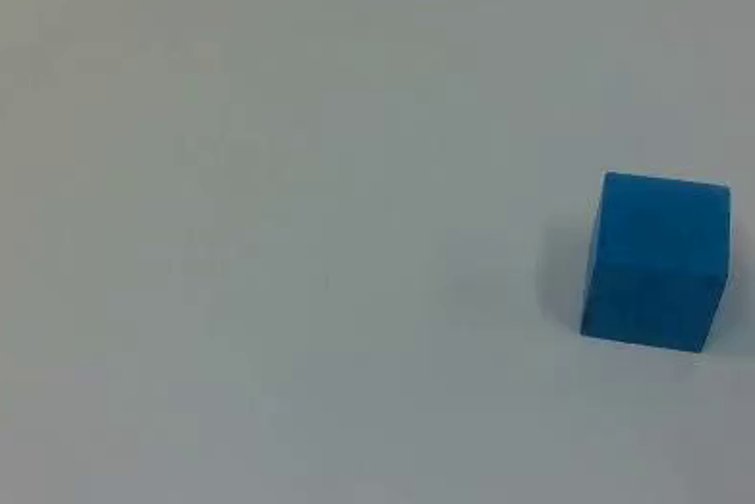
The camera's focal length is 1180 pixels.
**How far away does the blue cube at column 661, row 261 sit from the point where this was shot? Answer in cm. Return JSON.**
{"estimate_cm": 45.1}

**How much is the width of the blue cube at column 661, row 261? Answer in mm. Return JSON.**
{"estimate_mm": 50}

